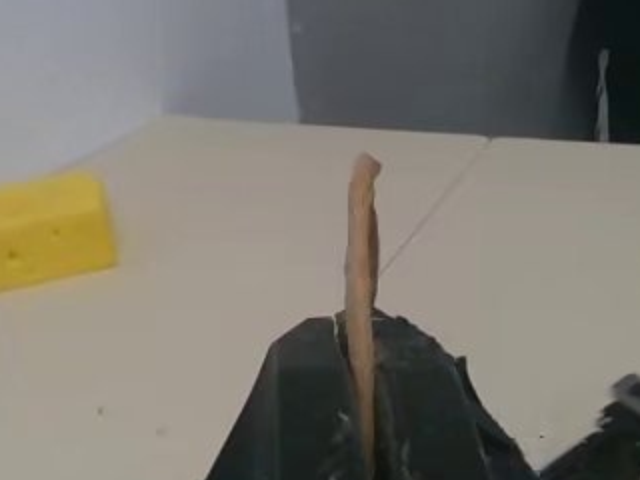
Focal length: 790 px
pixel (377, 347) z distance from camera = 7.9 cm
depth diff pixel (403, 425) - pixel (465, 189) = -58.3 cm
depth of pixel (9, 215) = 58.9 cm
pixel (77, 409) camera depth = 44.0 cm
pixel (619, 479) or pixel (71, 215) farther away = Pixel (71, 215)
